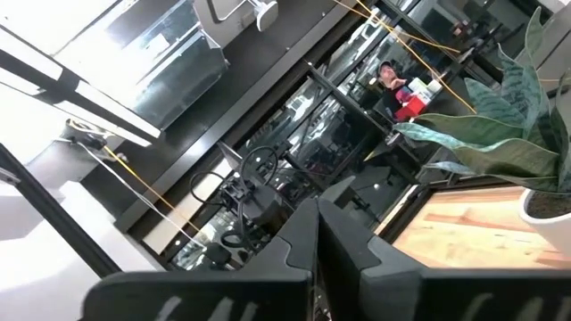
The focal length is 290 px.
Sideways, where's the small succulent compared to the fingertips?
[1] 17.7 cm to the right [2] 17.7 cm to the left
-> 1
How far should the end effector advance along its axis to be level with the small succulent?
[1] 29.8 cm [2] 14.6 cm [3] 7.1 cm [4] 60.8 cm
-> 2
